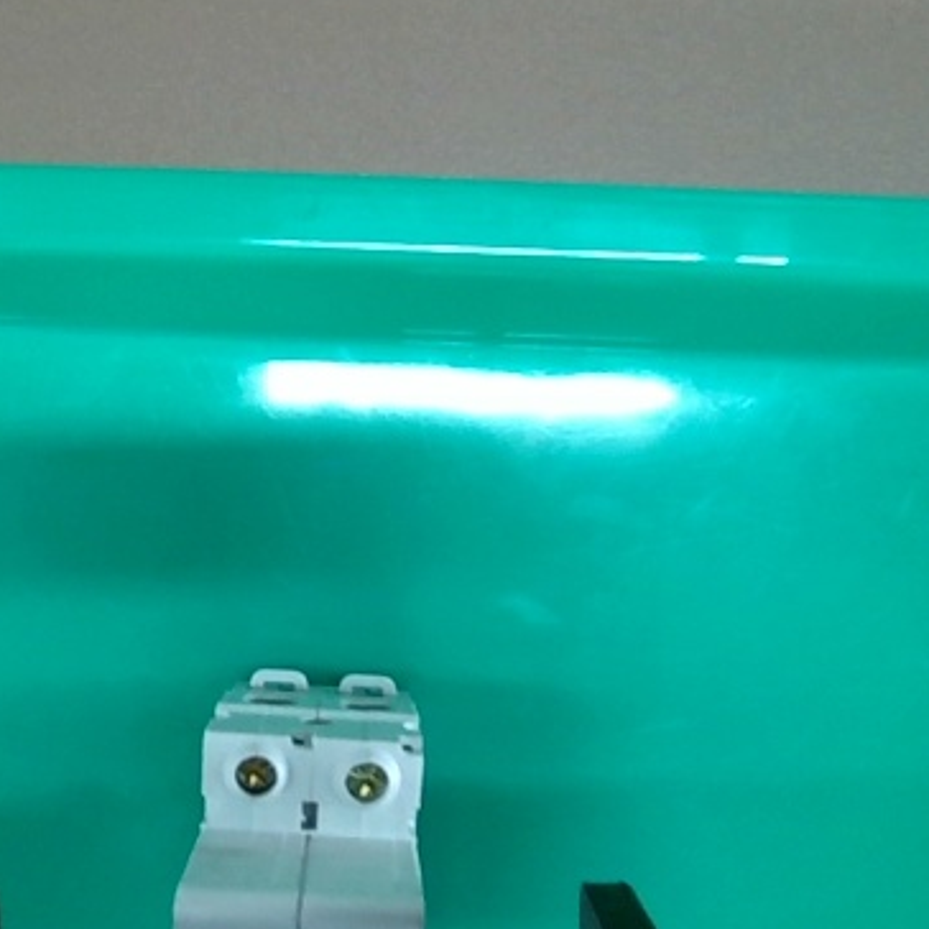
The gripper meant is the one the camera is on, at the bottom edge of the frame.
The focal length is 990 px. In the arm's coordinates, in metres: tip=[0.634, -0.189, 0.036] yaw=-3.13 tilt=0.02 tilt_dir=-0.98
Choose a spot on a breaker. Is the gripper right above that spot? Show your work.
Breaker: at (302, 886)
Where the gripper would land: (290, 904)
Offset right in the image ≈ 0.003 m
Offset up in the image ≈ 0.011 m
Image right, in the arm's axes = (cos(yaw), sin(yaw)) = (cos(-3.13), sin(-3.13)) = (-1.000, -0.012)
Image up, in the arm's axes = (-sin(yaw), cos(yaw)) = (0.012, -1.000)
Move = offset right × image right + offset up × image up = 0.003 × (-1.000, -0.012) + 0.011 × (0.012, -1.000) = (-0.003, -0.011) m
Target = tip + move = (0.634, -0.189) + (-0.003, -0.011) = (0.631, -0.200) m
Distance to move = √((-0.003)² + (-0.011)²) = 0.011 m
Lined up (within 0.02 m)? 0.011 < 0.02, so yes
